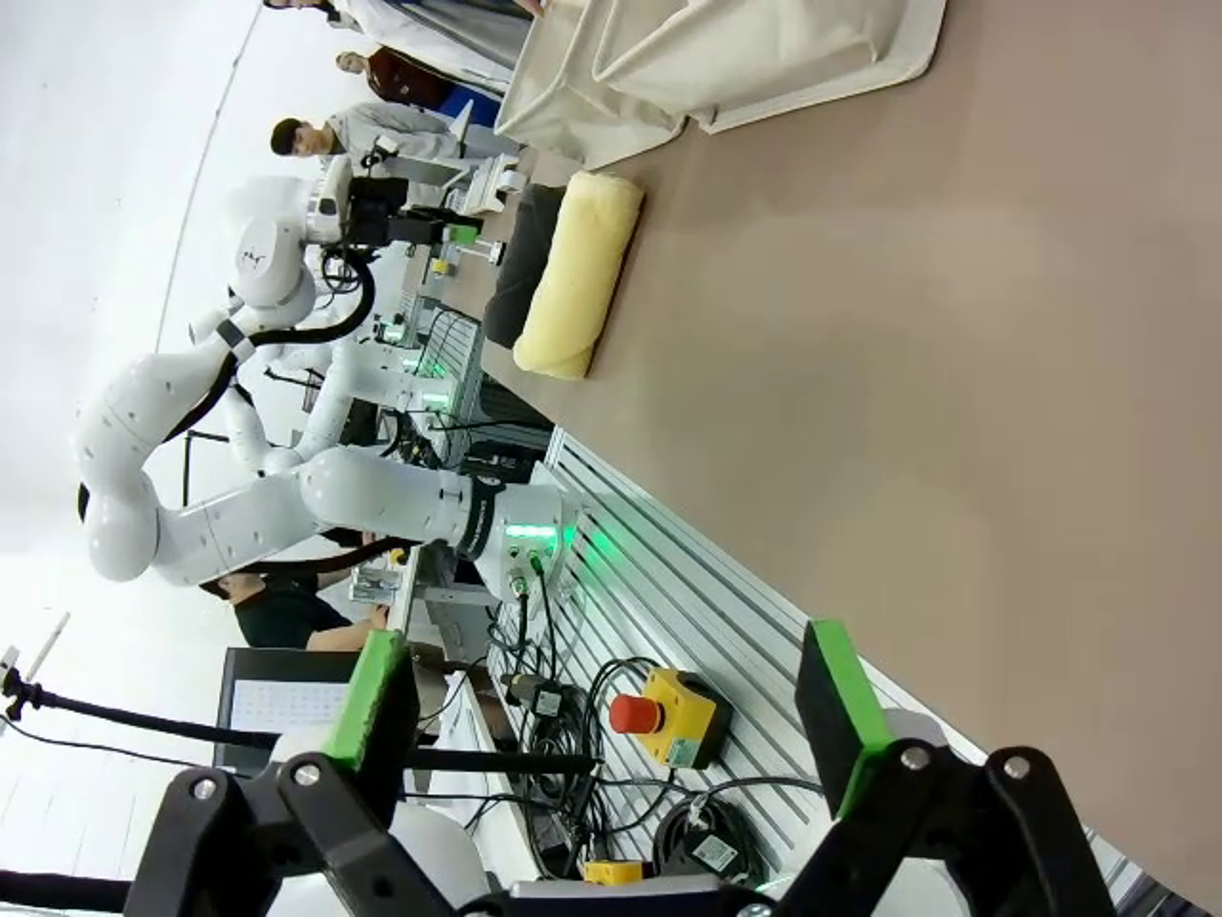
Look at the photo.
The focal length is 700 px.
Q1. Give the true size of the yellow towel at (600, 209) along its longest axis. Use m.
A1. 0.21

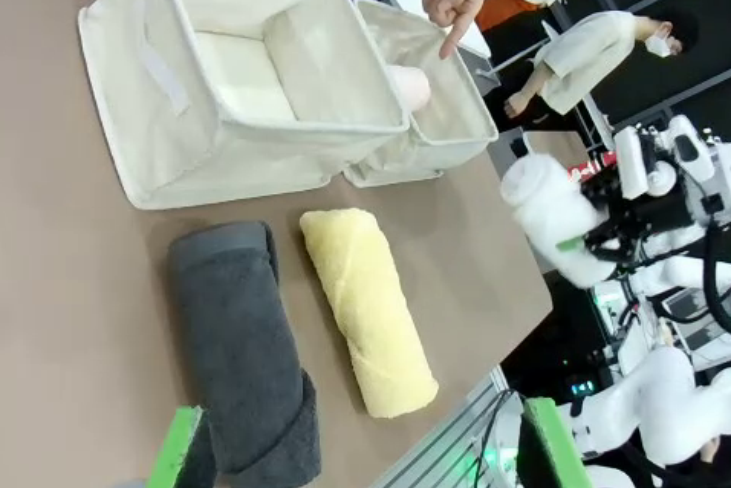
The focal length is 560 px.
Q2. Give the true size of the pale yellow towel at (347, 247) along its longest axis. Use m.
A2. 0.21

